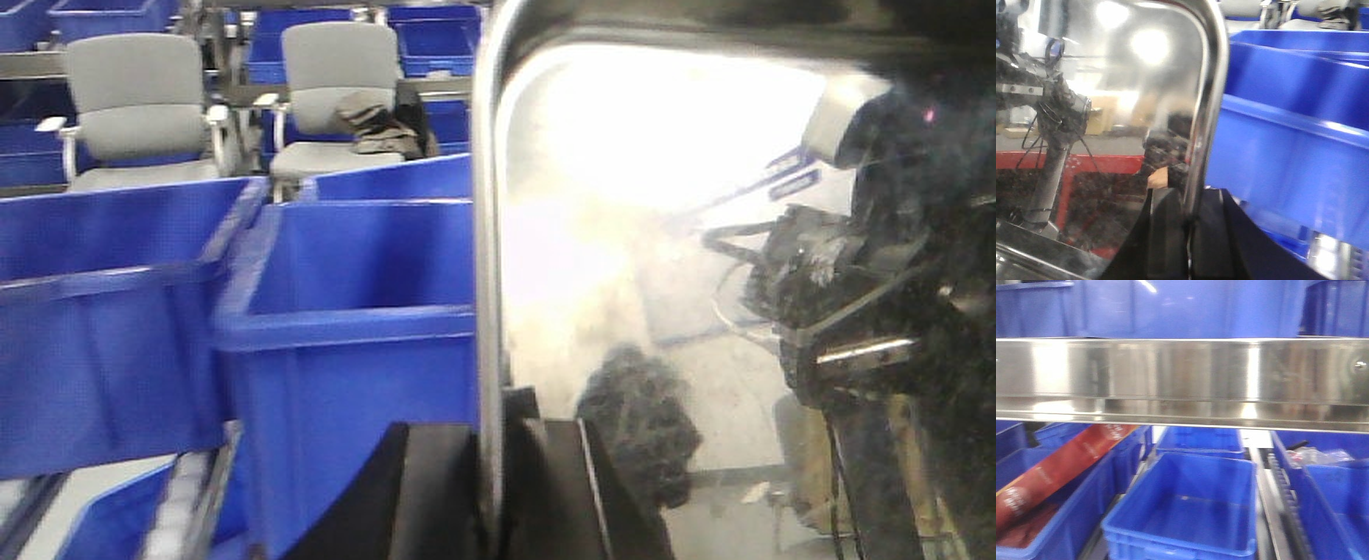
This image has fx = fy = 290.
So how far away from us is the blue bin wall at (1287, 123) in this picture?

360 mm

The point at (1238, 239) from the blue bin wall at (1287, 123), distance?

303 mm

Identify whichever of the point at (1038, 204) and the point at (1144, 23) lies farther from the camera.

The point at (1038, 204)

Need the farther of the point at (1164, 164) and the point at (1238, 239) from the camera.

The point at (1164, 164)

